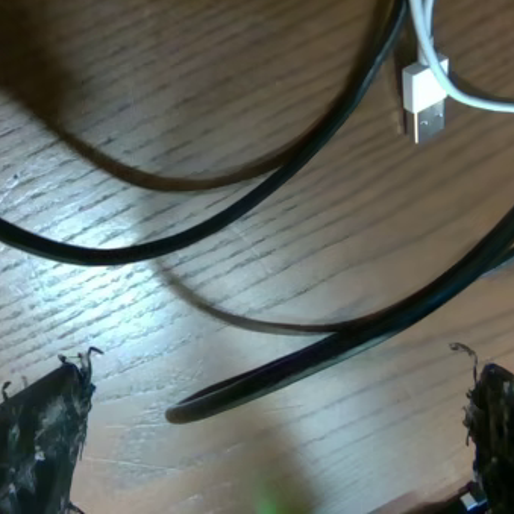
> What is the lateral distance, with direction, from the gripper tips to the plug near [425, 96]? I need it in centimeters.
right by 4.9 cm
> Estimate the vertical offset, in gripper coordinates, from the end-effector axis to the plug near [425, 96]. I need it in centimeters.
up by 4.7 cm
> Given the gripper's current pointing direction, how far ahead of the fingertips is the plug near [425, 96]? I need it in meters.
roughly 0.090 m
